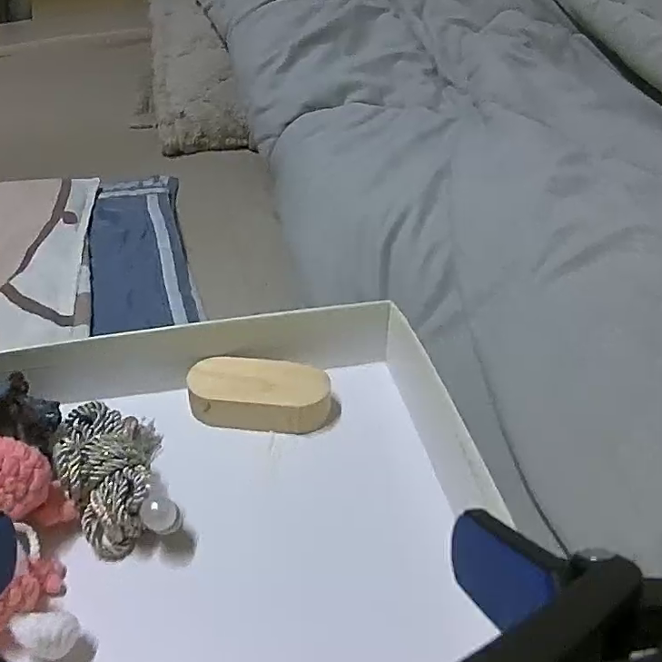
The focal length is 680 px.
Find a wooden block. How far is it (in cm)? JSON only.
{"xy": [232, 392], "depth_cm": 42.1}
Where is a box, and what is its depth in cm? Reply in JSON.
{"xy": [308, 573], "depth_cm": 34.1}
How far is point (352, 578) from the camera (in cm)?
33.6
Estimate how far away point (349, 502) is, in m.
0.376
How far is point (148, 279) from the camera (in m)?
0.568
